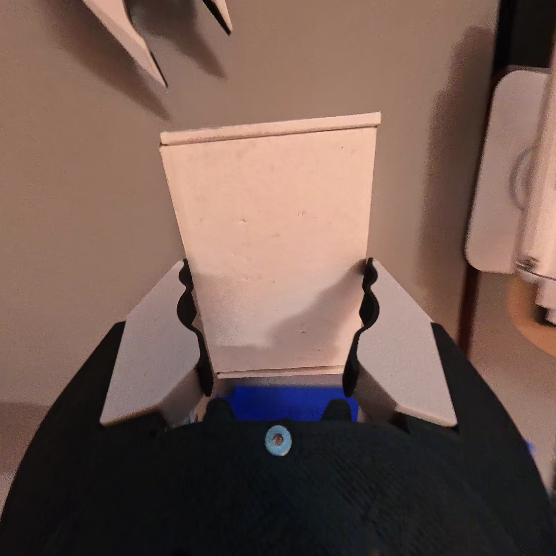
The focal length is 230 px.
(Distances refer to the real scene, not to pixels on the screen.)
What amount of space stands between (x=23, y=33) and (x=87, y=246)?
20.5cm

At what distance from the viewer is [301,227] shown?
0.415ft

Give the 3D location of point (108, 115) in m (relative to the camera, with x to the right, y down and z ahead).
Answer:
(-0.173, -0.166, 0.238)

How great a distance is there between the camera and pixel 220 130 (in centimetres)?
11.0

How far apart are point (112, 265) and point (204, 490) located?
0.279m

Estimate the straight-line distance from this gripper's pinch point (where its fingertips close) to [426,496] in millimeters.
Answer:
126

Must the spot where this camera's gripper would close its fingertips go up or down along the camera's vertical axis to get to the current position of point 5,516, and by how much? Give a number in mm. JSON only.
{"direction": "down", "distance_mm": 58}

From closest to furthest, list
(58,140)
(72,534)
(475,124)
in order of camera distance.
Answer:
(72,534), (58,140), (475,124)

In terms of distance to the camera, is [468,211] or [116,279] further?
[468,211]

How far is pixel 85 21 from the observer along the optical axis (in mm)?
226

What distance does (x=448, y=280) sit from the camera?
0.962 feet

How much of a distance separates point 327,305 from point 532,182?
0.636 feet

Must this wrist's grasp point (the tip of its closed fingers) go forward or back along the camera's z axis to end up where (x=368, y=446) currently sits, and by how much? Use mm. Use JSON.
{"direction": "back", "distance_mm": 104}

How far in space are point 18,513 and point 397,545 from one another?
6.7 centimetres

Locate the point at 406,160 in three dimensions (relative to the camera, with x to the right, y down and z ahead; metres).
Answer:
(0.149, -0.136, 0.269)

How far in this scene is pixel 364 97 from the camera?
0.841 feet

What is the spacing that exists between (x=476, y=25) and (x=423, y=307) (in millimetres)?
319

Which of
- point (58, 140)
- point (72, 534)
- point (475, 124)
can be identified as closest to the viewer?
point (72, 534)

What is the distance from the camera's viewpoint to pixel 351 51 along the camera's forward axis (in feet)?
0.818

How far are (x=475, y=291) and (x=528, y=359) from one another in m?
0.130

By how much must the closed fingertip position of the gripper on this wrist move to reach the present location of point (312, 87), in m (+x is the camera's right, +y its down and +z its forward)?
(0.037, -0.191, 0.098)

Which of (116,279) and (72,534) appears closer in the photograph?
(72,534)

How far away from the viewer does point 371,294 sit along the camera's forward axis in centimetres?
9.9

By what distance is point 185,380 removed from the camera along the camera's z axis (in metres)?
0.066

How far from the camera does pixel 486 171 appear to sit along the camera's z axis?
0.900 ft

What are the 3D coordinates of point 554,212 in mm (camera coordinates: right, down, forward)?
(209, -49, 176)
